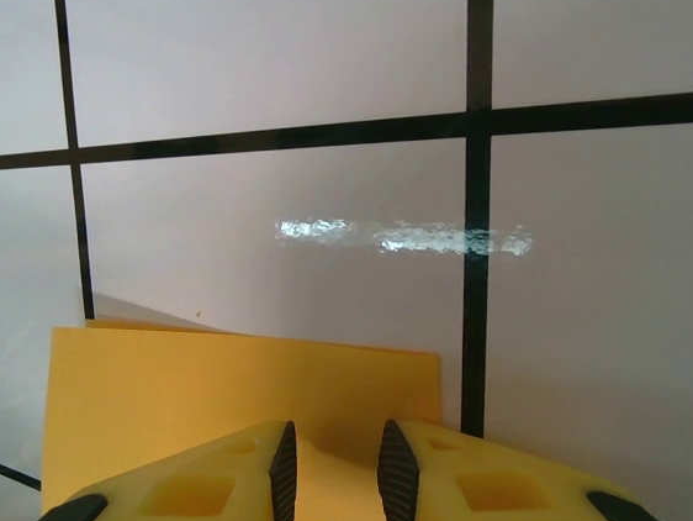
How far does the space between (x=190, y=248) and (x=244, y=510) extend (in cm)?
6.3

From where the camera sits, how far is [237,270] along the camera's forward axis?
103 millimetres

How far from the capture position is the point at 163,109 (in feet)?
0.347

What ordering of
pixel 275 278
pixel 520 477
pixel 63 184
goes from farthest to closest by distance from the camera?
1. pixel 63 184
2. pixel 275 278
3. pixel 520 477

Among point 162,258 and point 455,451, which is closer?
point 455,451

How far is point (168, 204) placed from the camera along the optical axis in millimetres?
109

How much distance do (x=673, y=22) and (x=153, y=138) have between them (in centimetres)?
9.7

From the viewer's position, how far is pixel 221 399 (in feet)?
0.358

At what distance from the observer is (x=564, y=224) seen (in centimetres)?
7.4

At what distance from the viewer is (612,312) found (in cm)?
7.3

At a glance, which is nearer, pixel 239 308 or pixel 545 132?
pixel 545 132

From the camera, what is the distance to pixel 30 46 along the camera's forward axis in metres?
0.122

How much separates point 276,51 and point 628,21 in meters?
0.057

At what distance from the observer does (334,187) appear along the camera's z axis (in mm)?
90

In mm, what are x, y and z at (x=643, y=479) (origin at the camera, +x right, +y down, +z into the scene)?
(45, 33, 74)

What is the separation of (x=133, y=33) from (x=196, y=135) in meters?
0.028

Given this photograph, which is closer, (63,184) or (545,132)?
(545,132)

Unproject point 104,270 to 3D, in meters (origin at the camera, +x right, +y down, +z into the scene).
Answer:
(-0.062, 0.003, 0.122)

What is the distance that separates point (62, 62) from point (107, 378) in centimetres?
8.0

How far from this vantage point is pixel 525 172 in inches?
2.98

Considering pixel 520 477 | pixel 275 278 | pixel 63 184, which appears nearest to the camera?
pixel 520 477

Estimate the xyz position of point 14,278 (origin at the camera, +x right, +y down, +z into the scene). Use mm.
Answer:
(-98, 5, 140)
